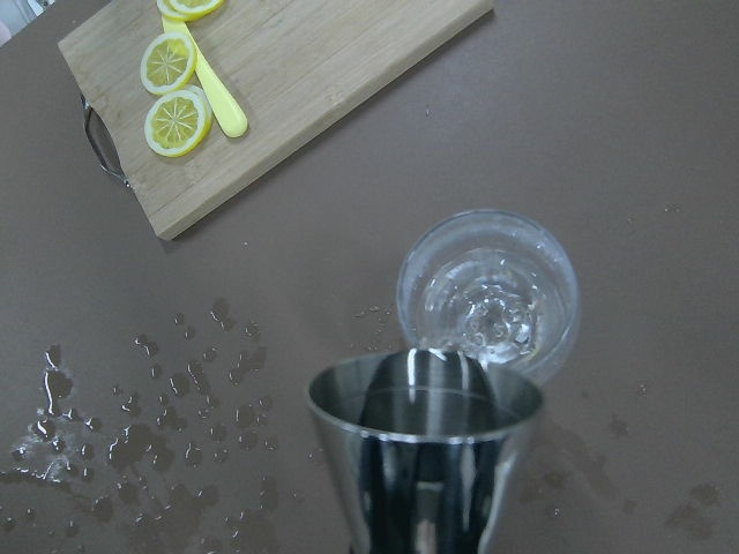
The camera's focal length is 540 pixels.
Prompt: depth check: the point at (522, 446) vs the point at (312, 433), which is farther
[1] the point at (312, 433)
[2] the point at (522, 446)
Response: [1] the point at (312, 433)

Prompt: Estimate how far from the lens the point at (131, 510) is.
[1] 0.42 meters
[2] 0.06 meters
[3] 0.12 meters
[4] 0.22 meters
Response: [1] 0.42 meters

Prompt: I need to know which is nearer the camera, the point at (657, 347) or the point at (244, 144).
[1] the point at (244, 144)
[2] the point at (657, 347)
Response: [2] the point at (657, 347)

Prompt: distance from the point at (312, 433) to the point at (244, 144)?
[1] 0.23 meters
[2] 0.13 meters
Response: [1] 0.23 meters

Prompt: Along the viewing direction, how far away is the point at (417, 85)?
[1] 0.43 meters
[2] 0.93 meters
Response: [1] 0.43 meters

